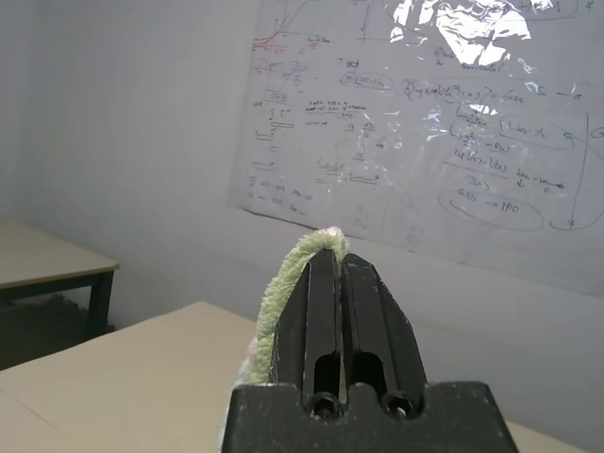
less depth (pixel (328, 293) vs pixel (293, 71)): Pixel (328, 293).
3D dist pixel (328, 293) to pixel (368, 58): 53.0 inches.
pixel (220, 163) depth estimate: 57.5 inches.
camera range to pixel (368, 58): 50.2 inches.
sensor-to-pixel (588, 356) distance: 43.3 inches.
